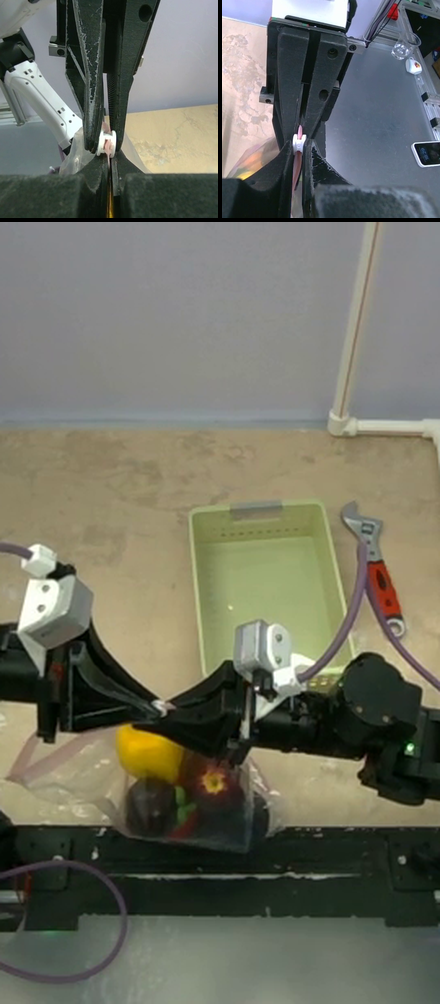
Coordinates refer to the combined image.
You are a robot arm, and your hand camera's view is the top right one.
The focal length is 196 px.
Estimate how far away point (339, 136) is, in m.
0.571
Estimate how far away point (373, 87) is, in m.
0.718
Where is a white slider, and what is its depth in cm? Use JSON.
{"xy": [298, 142], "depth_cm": 14.2}
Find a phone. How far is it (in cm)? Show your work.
Position in the image: (434, 153)
Edges: (433, 141), (436, 166)
Span in pixels = √((436 - 433)² + (166 - 141)²) = 25 px
True span ≈ 8.2 cm
Depth = focal length · true span / span in pixels = 196 · 8.2 / 25 = 64.3 cm
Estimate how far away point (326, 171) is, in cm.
8.6
